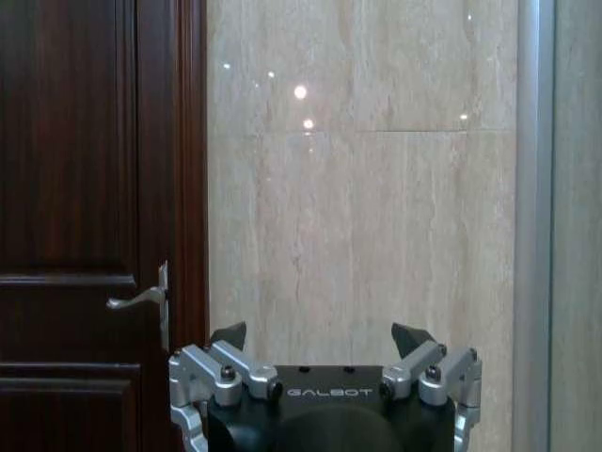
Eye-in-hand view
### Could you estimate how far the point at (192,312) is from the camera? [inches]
About 20.0 inches

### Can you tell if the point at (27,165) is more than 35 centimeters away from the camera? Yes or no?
Yes

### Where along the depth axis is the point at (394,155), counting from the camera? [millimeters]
About 500 millimeters

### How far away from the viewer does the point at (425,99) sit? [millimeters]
About 495 millimeters

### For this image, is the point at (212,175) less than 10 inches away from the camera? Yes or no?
No

